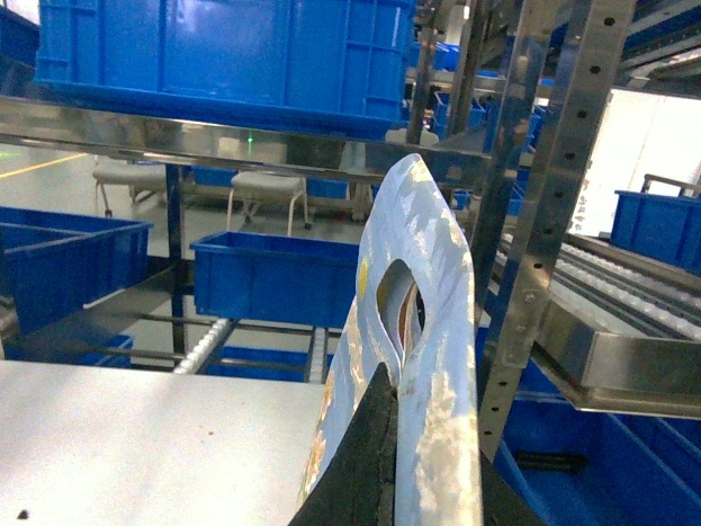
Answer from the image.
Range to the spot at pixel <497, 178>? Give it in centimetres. 55.5 centimetres
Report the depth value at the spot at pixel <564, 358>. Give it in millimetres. 573 millimetres
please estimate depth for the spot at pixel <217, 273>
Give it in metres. 1.049 metres
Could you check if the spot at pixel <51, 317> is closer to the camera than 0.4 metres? no
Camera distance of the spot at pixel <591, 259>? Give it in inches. 45.0 inches
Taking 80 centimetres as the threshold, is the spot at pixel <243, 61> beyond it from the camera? no
